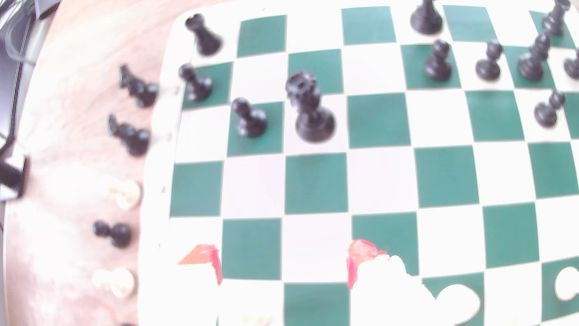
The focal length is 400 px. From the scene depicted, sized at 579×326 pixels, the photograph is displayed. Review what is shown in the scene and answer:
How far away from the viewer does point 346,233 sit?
209 millimetres

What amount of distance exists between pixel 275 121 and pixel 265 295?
0.343ft

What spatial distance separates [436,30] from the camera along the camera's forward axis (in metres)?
0.238

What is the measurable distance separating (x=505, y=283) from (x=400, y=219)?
0.238ft

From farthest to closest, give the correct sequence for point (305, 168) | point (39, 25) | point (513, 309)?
1. point (39, 25)
2. point (305, 168)
3. point (513, 309)

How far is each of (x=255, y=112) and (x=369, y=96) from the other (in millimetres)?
70

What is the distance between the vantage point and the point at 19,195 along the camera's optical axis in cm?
28.1

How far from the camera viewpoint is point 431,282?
18.9 centimetres

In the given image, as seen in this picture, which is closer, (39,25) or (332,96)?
(332,96)

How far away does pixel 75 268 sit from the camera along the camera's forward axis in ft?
0.791

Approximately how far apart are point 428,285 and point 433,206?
0.043 m

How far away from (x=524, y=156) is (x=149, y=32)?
303 mm

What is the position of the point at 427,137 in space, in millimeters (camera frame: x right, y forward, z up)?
(79, 218, 15)

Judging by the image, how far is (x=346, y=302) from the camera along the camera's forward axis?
196mm

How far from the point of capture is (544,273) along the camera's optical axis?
17.2cm

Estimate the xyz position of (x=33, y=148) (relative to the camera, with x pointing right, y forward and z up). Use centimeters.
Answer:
(-25.0, 29.9, 1.7)

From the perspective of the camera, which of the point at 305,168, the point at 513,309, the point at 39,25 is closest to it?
the point at 513,309

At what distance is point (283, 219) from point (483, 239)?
11.2 cm

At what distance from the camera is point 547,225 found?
18.2 centimetres

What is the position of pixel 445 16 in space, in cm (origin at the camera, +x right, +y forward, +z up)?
(10.9, 24.4, 10.6)

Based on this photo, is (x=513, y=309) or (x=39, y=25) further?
(x=39, y=25)

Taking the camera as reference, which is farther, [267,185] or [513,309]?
[267,185]

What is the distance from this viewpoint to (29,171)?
0.290 metres
